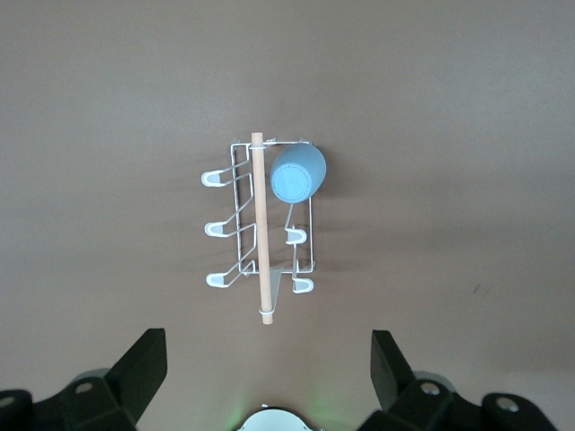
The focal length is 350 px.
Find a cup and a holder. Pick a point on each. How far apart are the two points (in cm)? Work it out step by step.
Cup: pixel (298, 173), depth ≈ 43.3 cm
Holder: pixel (238, 225), depth ≈ 61.7 cm
Difference in the image plane ≈ 12.3 cm
Depth difference = 61.7 - 43.3 = 18.4 cm
Straight-line distance = √(difference in the image plane² + depth difference²) = √(12.3² + 18.4²) = 22.1 cm
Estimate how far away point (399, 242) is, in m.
0.61
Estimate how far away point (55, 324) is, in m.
0.68
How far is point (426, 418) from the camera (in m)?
0.09
